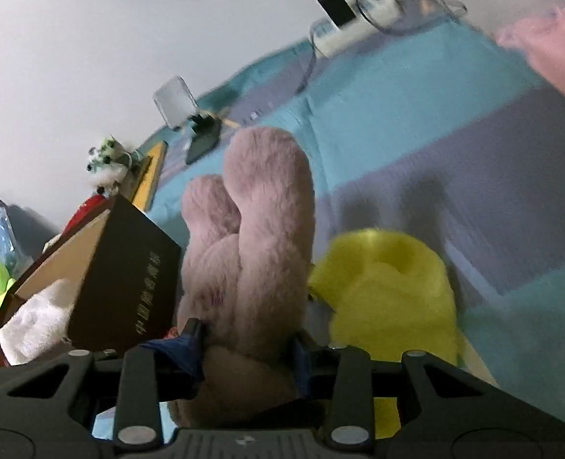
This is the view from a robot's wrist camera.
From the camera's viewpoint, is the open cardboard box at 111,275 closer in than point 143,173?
yes

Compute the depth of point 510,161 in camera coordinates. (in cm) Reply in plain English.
Relative to the camera, point 510,161 sits at a depth of 24.0 centimeters.

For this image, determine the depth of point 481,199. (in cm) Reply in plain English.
The camera sees point 481,199 at a depth of 24.0 centimeters.

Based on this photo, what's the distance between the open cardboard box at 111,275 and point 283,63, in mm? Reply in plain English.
The distance of the open cardboard box at 111,275 from point 283,63 is about 507 millimeters.

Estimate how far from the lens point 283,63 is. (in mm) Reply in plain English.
Point 283,63 lies at roughly 633 millimeters from the camera.

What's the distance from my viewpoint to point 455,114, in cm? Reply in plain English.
From the viewpoint of this photo, point 455,114 is 30.5 centimeters away.

